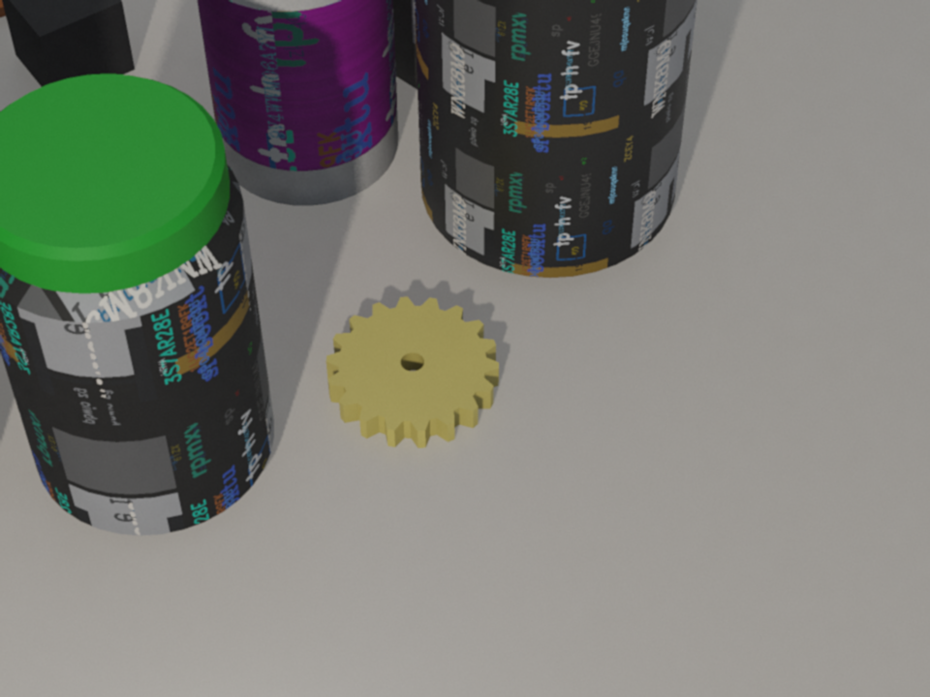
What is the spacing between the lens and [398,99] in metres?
0.608

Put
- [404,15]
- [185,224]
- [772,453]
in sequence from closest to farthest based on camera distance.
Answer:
[185,224]
[772,453]
[404,15]

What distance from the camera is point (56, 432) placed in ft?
1.539

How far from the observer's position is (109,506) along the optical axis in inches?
19.21

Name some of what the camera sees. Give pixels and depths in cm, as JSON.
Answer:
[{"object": "gear", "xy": [422, 393], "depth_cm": 52.4}]

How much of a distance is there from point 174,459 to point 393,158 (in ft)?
0.502

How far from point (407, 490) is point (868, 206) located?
17.2 centimetres

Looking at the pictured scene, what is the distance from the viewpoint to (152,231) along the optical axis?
1.380 ft

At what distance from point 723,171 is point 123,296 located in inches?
8.87

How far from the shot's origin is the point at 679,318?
550mm

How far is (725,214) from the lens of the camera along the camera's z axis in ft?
1.889

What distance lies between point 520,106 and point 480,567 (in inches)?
4.76

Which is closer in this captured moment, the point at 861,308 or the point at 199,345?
the point at 199,345

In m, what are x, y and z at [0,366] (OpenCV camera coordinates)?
(-0.131, 0.005, 0.541)

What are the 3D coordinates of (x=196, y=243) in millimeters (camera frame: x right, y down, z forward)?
(-61, -24, 431)

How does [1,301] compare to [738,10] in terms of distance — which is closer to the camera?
[1,301]

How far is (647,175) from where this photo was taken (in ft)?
1.753

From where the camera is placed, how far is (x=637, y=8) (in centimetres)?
48.0
